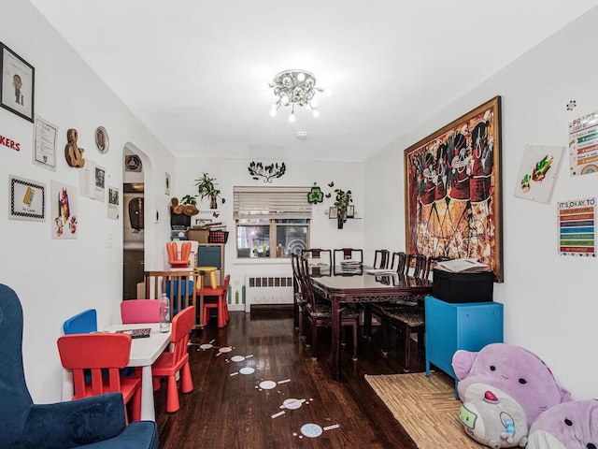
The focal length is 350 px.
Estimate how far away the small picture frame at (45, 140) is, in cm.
205.1
